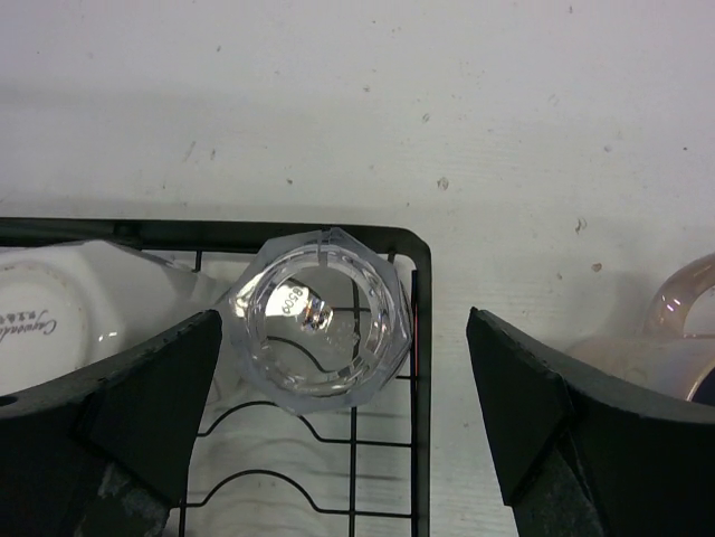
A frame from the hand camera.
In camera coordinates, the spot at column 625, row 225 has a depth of 27.1 cm.
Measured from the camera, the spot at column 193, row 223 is 20.5 cm away.
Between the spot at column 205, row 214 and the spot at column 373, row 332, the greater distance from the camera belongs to the spot at column 205, row 214.
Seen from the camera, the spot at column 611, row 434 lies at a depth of 6.4 cm.
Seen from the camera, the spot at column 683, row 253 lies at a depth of 26.7 cm.
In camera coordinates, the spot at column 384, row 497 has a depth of 24.7 cm.
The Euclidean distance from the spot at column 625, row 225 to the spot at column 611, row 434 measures 24.8 cm.
